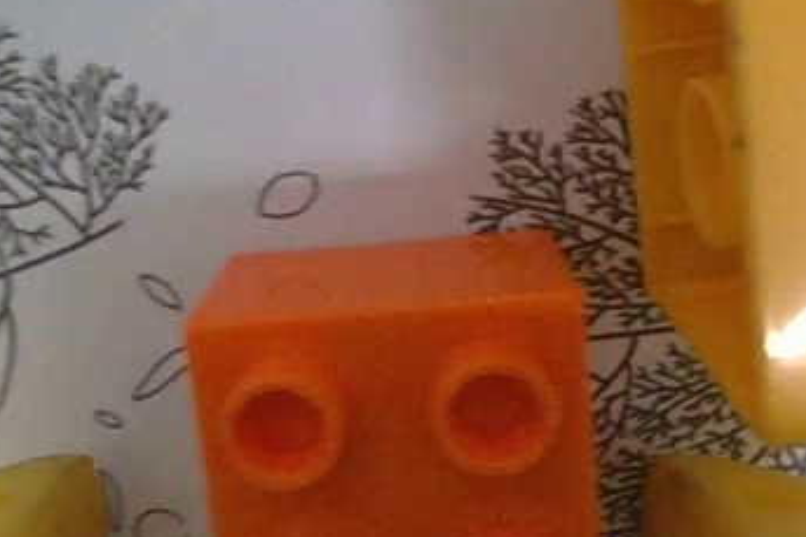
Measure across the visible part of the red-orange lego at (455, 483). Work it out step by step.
Physical size ~ 3.0 cm
Edge pixels: (208, 504), (594, 472)
Size in pixels = sqrt((594 - 208)**2 + (504 - 472)**2) = 387 px
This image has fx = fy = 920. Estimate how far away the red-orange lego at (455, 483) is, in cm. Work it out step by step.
Depth = focal length * physical size / size in pixels = 920 * 3.0 / 387 = 7.1 cm
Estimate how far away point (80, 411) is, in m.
0.094
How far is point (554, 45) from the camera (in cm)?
8.5
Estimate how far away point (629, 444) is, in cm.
9.1
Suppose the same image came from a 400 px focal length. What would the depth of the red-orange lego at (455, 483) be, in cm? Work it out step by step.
Depth = focal length * physical size / size in pixels = 400 * 3.0 / 387 = 3.1 cm
